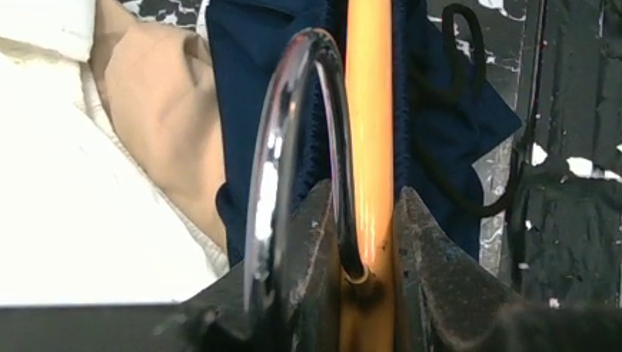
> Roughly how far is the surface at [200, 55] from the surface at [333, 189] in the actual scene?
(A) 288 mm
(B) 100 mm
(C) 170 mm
(A)
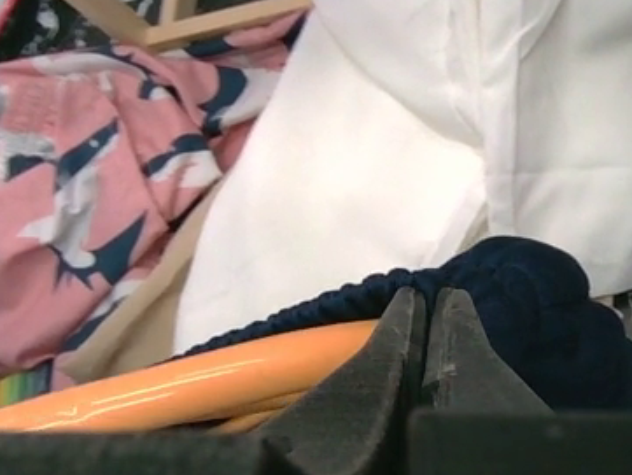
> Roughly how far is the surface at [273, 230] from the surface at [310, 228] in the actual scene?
23 mm
